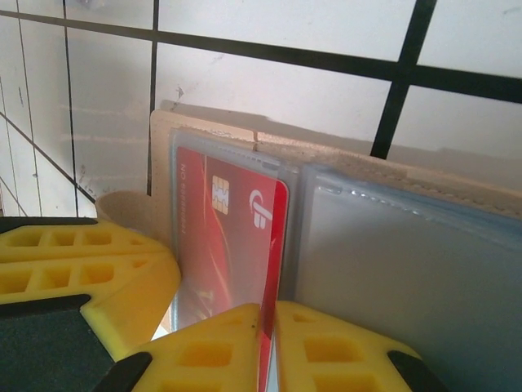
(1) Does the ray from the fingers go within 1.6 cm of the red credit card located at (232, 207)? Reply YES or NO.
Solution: NO
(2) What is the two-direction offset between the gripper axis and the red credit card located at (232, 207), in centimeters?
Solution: left 1.1 cm / up 2.7 cm
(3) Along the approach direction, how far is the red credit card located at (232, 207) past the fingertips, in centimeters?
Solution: 1.8 cm
